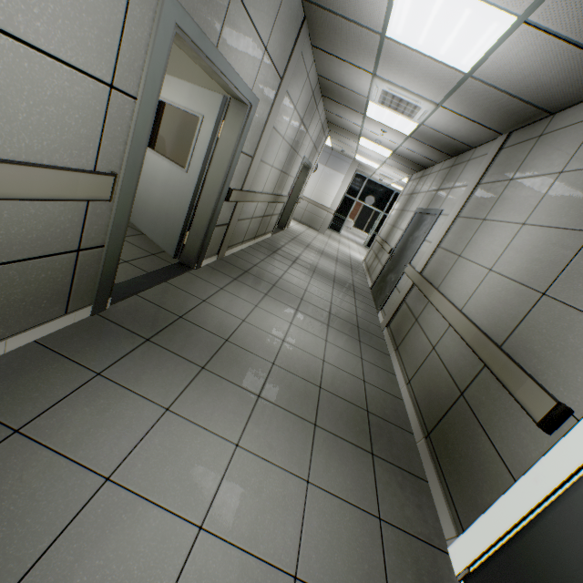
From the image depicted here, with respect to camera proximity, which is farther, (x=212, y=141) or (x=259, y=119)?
(x=259, y=119)

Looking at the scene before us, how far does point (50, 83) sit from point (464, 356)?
332cm

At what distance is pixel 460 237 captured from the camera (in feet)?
12.7

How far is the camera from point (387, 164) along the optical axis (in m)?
9.74

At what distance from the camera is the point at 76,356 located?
192 cm

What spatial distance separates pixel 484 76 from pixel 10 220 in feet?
13.6

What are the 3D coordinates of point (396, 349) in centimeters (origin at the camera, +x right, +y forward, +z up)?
(149, 412, -82)

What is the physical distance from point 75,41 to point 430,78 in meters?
3.73

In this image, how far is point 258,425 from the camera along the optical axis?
2059 millimetres

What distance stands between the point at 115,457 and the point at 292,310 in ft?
9.39

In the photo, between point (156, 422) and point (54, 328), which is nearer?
point (156, 422)

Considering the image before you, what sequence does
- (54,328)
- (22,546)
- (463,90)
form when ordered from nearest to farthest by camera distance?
(22,546)
(54,328)
(463,90)

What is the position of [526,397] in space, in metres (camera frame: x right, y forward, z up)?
(1.44, 1.79, -0.65)

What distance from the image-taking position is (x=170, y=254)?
3.90 meters

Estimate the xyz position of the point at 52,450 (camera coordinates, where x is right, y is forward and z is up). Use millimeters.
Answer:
(-1149, 1400, -764)

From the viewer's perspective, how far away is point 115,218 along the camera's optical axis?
2049mm

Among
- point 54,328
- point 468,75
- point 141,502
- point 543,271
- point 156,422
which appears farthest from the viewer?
point 468,75

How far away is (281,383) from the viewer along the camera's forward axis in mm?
2592

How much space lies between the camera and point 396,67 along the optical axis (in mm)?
3635

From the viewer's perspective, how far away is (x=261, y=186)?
201 inches

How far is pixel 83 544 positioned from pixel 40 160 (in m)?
1.72

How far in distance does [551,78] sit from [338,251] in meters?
8.08

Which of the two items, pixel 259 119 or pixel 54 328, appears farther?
pixel 259 119
